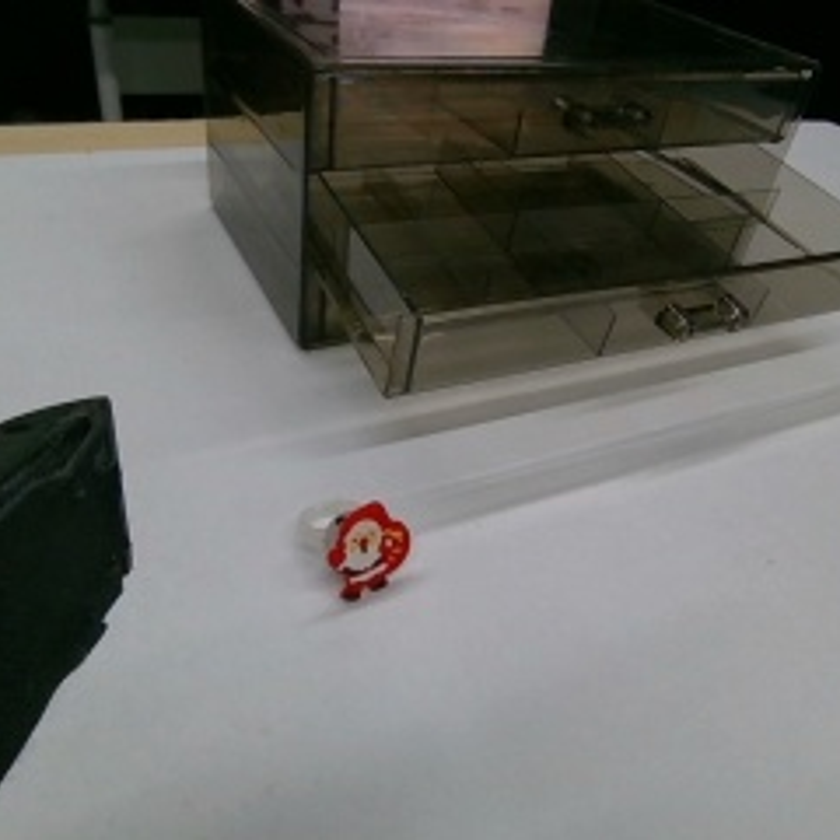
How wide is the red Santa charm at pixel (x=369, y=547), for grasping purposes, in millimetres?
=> ~22 millimetres
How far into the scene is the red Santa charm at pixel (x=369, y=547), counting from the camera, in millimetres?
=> ~202 millimetres
